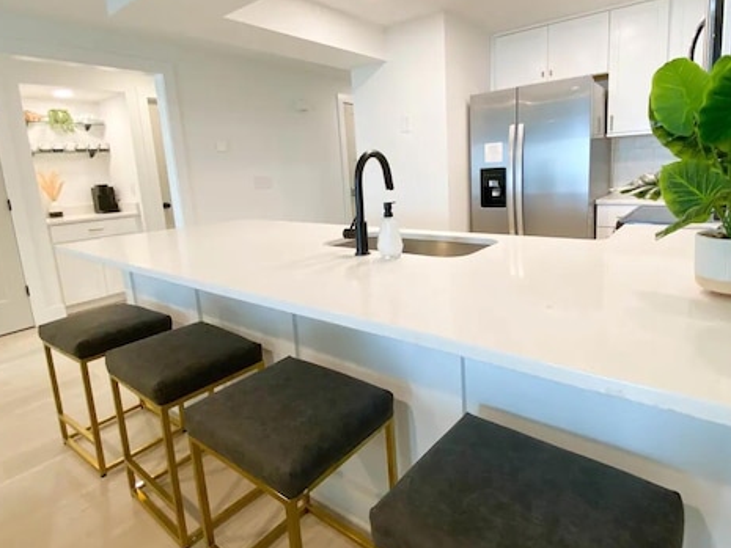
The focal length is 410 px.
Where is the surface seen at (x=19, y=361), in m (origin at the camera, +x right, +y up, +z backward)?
(-2.34, -0.57, -3.16)

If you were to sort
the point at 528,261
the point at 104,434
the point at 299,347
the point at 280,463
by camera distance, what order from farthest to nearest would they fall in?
1. the point at 104,434
2. the point at 299,347
3. the point at 528,261
4. the point at 280,463

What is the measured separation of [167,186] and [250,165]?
124 cm

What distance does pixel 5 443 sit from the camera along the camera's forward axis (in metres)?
2.23

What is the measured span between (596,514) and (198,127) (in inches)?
156

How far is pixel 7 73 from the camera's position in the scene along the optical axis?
11.1ft

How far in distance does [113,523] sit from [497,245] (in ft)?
5.56

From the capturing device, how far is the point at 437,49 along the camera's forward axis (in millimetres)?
3045

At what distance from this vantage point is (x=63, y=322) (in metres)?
1.94

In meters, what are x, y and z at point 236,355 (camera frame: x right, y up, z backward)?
(-0.42, -0.27, -1.48)

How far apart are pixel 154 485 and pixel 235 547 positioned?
0.39m

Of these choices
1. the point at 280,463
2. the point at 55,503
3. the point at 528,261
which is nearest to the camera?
the point at 280,463

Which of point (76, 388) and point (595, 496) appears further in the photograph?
point (76, 388)

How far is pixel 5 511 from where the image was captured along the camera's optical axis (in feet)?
5.87

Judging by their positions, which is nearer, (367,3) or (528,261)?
(528,261)

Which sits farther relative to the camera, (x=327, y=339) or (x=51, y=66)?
(x=51, y=66)

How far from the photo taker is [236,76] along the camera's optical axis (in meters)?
3.94

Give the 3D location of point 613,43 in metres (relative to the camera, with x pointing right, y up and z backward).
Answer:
(1.92, 1.79, -2.86)

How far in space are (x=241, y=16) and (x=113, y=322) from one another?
6.18 feet

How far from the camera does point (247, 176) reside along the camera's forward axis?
165 inches

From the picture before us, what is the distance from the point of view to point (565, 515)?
684 millimetres

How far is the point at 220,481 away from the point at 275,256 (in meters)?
0.98

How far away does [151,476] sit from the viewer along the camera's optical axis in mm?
1783
